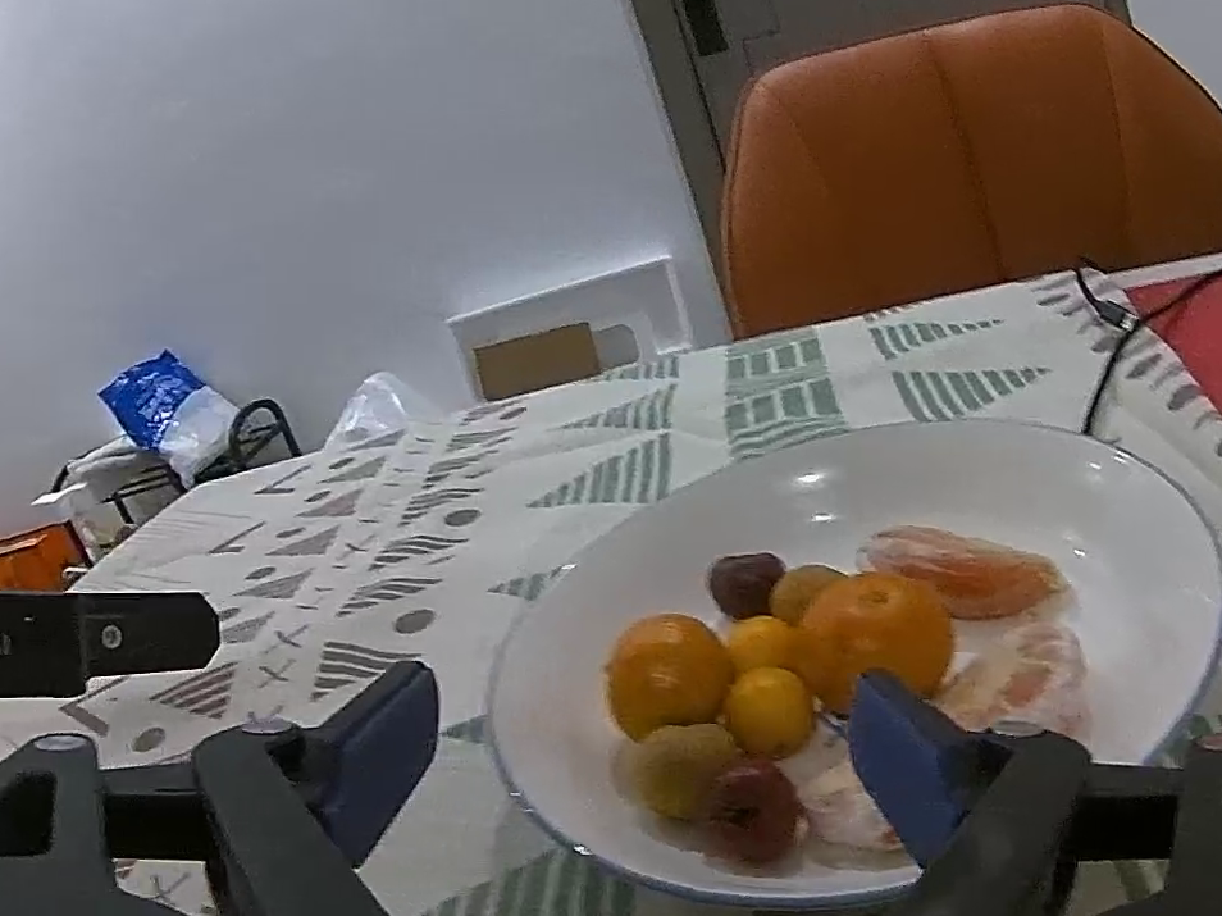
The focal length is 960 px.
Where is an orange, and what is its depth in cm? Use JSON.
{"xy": [664, 673], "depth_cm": 25.4}
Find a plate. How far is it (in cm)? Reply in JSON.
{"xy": [1140, 557], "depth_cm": 24.0}
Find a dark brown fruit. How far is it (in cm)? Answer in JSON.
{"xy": [749, 817], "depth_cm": 21.2}
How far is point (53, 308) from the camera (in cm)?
201.4
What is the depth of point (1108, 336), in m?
0.42
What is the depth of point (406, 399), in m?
1.80
